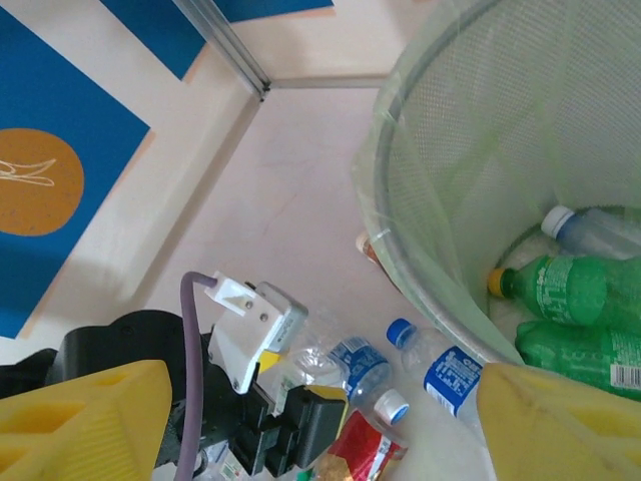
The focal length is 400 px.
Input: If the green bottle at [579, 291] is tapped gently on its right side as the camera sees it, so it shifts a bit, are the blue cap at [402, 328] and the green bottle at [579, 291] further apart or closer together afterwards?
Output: closer together
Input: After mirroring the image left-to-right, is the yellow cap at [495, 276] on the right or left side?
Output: left
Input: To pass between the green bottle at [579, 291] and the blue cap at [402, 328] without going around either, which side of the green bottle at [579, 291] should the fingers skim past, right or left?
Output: left
